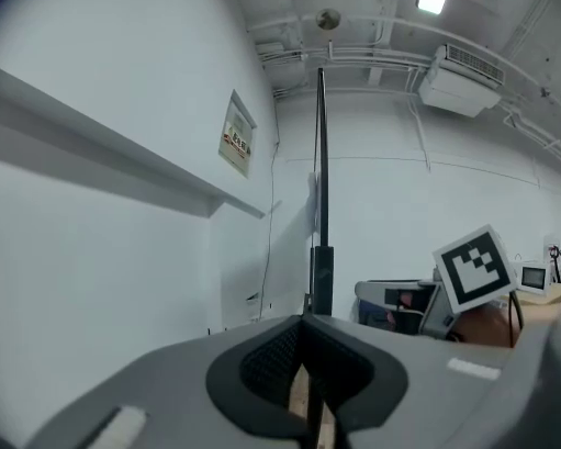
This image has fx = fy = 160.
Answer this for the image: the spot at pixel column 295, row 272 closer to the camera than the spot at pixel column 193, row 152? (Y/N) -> N
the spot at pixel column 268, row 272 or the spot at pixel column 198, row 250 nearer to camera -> Pretty sure it's the spot at pixel column 198, row 250.
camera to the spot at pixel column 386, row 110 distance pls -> The camera is 1.59 m from the spot at pixel column 386, row 110.
